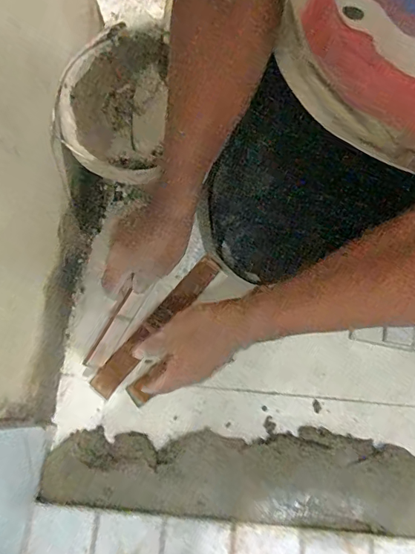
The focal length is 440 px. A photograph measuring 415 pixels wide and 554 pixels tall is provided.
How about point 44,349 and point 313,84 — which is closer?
point 313,84

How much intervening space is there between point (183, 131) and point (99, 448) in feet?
1.373

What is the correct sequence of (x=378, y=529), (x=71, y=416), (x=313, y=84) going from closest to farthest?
(x=313, y=84), (x=378, y=529), (x=71, y=416)

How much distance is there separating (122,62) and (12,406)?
484 millimetres

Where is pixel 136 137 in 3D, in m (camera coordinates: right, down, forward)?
(-0.108, -0.211, 0.664)

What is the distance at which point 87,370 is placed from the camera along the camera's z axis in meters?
0.618

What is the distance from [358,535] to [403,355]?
0.773 ft

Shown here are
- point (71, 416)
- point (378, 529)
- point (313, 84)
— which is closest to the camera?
point (313, 84)

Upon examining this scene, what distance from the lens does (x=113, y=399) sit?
617mm

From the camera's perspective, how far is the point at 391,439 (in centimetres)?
57.8

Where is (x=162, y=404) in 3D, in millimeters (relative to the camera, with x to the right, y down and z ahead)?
(-63, 178, 617)

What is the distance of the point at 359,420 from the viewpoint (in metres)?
0.588

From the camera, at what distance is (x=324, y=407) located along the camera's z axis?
59.9cm

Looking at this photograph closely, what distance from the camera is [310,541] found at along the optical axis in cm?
52.7

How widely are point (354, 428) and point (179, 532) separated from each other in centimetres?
25.8

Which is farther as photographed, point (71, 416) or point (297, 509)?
point (71, 416)

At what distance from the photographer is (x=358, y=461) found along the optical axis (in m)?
0.567

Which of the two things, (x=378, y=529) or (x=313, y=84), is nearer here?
(x=313, y=84)

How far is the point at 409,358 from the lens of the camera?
61.2cm

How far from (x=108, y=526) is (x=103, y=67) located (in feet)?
1.985

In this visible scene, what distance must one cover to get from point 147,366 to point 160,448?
0.111 meters

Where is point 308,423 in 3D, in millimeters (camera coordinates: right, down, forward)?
(136, 197, 591)

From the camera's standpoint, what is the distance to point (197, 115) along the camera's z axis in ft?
1.468
